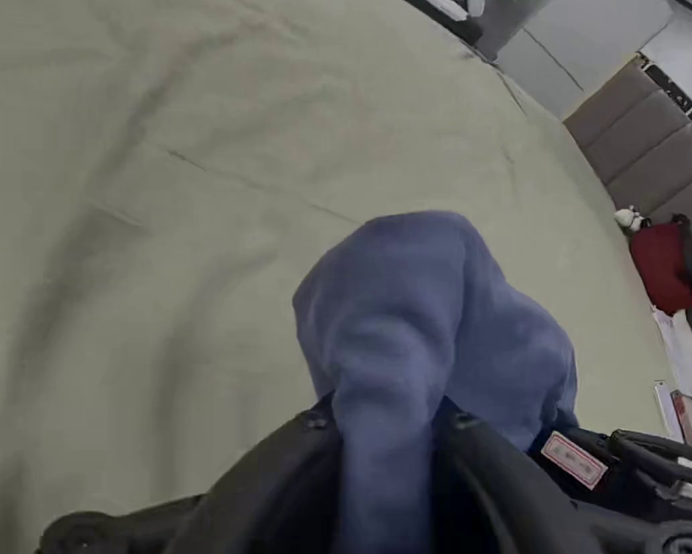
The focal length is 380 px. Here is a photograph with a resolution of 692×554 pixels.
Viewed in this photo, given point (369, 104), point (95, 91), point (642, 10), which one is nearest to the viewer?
point (95, 91)

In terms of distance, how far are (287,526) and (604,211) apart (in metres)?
0.983

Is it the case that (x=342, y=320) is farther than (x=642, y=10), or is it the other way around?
(x=642, y=10)

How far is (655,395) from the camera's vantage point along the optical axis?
1.422ft

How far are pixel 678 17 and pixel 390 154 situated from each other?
8749 mm

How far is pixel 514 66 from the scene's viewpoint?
269.5 cm

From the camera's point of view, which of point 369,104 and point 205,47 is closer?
point 205,47

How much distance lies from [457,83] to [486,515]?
2.193 feet

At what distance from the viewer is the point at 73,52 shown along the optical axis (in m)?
0.180

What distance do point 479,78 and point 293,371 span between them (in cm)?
78.8

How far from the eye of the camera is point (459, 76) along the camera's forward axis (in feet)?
2.029

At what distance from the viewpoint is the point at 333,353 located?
11.1 cm

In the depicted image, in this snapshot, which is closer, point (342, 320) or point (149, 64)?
point (342, 320)

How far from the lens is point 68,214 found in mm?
147

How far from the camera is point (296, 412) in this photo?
0.168m

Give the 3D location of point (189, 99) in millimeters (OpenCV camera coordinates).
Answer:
(-106, -113, 222)

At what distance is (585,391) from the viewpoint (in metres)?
0.320

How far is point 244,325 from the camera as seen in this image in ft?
0.574

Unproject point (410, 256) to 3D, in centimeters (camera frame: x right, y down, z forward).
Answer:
(2.0, -0.6, 11.8)

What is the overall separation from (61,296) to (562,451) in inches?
10.24

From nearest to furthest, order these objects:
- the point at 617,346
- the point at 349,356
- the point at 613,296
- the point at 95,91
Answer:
the point at 349,356 < the point at 95,91 < the point at 617,346 < the point at 613,296

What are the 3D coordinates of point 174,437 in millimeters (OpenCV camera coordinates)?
(-67, 63, 133)

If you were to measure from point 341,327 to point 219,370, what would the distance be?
0.244 feet
